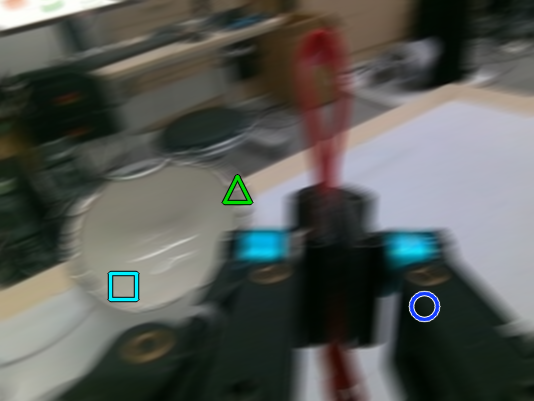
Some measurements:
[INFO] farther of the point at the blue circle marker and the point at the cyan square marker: the point at the cyan square marker
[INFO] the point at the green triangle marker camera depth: 0.279 m
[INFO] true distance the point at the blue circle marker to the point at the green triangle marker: 0.225 m
